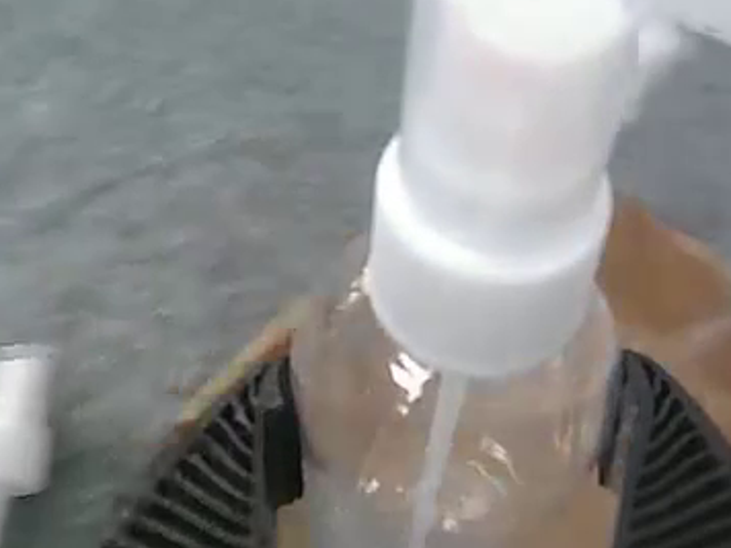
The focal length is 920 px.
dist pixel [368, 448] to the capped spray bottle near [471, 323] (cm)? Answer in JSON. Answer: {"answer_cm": 3.5}
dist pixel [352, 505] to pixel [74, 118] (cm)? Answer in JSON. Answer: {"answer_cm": 28.3}
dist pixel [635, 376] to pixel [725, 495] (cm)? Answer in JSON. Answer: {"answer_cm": 2.7}
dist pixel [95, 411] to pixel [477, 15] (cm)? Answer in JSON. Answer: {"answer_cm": 27.0}
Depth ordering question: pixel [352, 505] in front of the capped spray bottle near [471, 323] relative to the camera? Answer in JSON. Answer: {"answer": false}
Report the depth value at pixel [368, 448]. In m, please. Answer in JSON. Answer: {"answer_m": 0.114}
